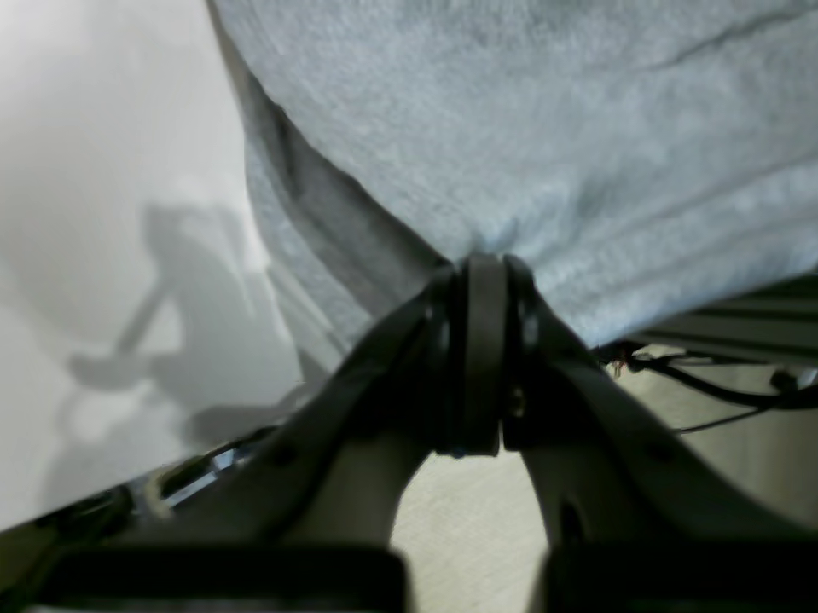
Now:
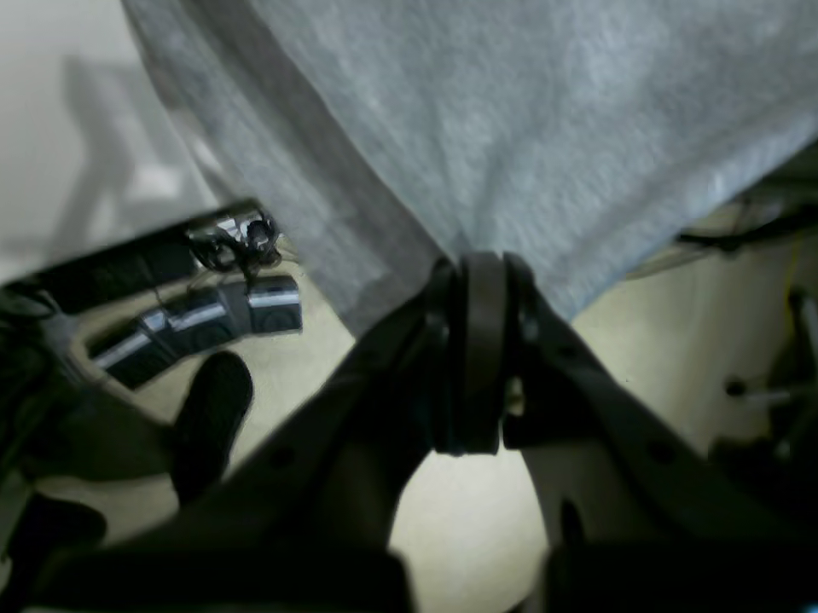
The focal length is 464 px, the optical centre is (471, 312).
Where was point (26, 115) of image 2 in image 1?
[218, 336]
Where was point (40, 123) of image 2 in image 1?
[226, 341]
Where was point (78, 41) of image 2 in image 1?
[262, 284]
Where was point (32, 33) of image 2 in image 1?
[233, 281]
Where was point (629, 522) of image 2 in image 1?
on the gripper
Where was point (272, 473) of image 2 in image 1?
on the gripper
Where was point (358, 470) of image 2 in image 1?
on the gripper
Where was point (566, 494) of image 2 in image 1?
on the gripper
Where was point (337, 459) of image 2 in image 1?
on the gripper
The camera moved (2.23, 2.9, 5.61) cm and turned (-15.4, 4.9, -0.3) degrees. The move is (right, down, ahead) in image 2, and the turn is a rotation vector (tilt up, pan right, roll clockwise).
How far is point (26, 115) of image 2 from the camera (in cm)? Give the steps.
Match in image 1: (218, 336)
Lens distortion: too large to triangulate
Depth by eye ≈ 20.3 cm
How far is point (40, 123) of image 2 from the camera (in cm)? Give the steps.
Match in image 1: (226, 341)
Lens distortion: too large to triangulate
Depth by eye ≈ 20.6 cm
